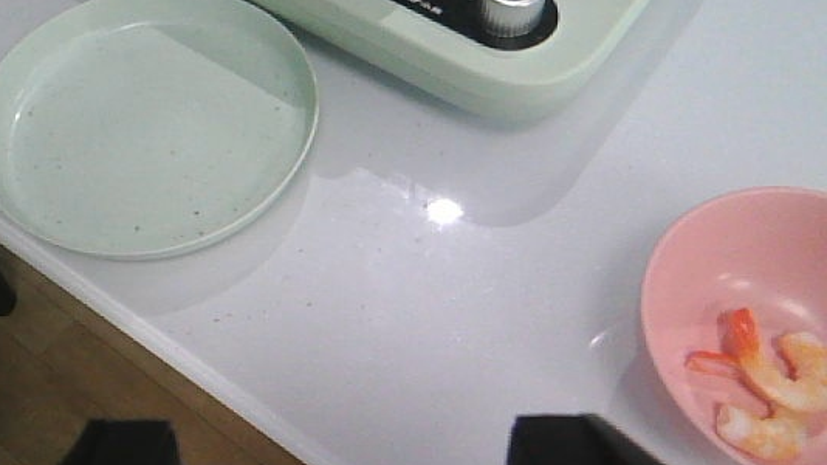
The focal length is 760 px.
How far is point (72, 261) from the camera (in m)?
0.391
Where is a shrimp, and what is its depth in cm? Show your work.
Pixel: (776, 436)
Opposite edges: (716, 428), (805, 439)
Size in the image = sqrt((805 - 716)**2 + (439 - 428)**2) = 90 px
True size ~ 3.6 cm
Distance from the camera = focal length * true size / size in the image = 760 * 3.6 / 90 = 30.4 cm
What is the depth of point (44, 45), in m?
0.447
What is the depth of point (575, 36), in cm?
37.6
